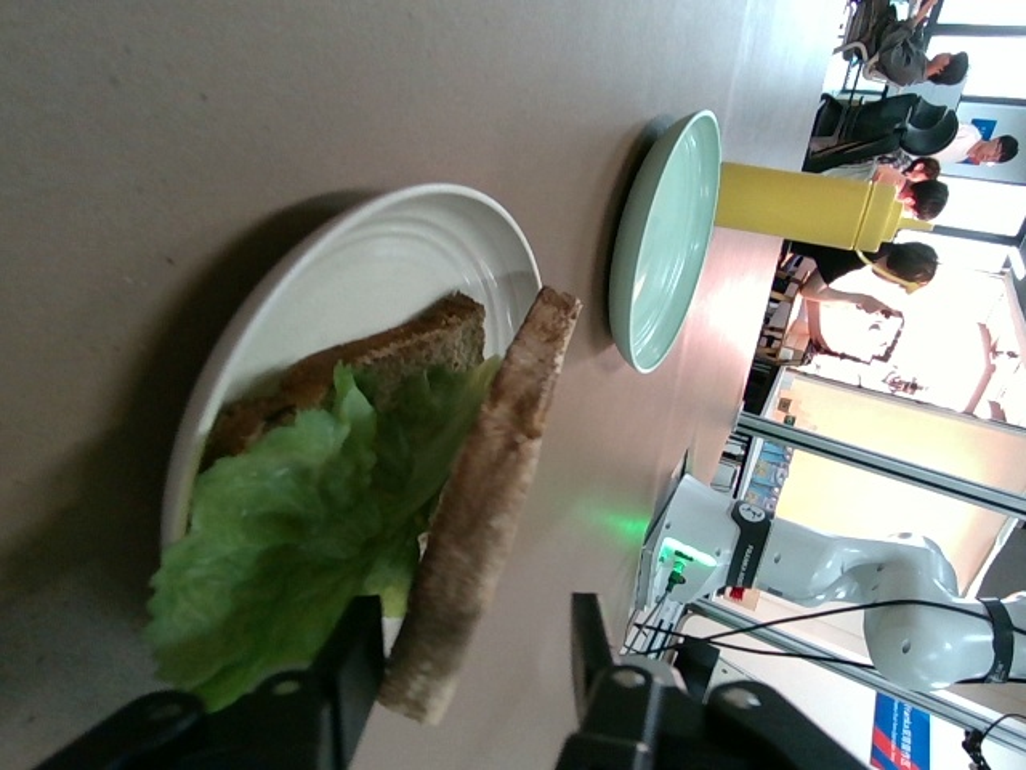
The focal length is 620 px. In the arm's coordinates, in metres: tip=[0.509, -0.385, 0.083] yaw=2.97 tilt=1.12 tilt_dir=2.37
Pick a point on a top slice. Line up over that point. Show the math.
Top slice: at (489, 514)
Going straight down, the gripper lands at: (371, 571)
Offset right in the picture: about 0.017 m
Offset up in the picture: about 0.024 m
Picture right, in the arm's axes = (cos(yaw), sin(yaw)) = (cos(2.97), sin(2.97)) = (-0.985, 0.171)
Picture up, in the arm's axes = (-sin(yaw), cos(yaw)) = (-0.171, -0.985)
Move = offset right * picture right + offset up * picture up = 0.017 * (-0.985, 0.171) + 0.024 * (-0.171, -0.985) = (-0.021, -0.021) m
Target = tip + move = (0.509, -0.385) + (-0.021, -0.021) = (0.488, -0.406) m
Distance to move = sqrt((-0.021)^2 + (-0.021)^2) = 0.030 m
Lined up before the move (within 0.02 m)? 0.030 >= 0.02, so no
